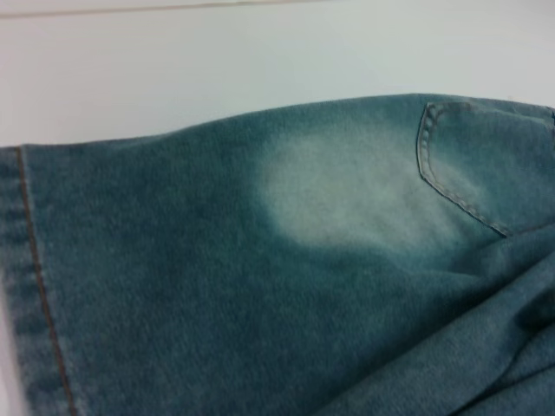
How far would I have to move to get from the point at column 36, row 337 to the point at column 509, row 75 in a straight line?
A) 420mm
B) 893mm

A

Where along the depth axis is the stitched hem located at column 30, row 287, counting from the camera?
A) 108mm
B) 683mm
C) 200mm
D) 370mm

C

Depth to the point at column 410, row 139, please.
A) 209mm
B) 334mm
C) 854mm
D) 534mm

B

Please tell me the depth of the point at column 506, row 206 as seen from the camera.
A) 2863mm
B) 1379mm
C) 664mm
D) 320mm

D

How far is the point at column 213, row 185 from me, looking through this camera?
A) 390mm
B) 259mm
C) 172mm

B

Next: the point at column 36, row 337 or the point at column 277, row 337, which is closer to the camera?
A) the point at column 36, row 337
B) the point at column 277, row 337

A

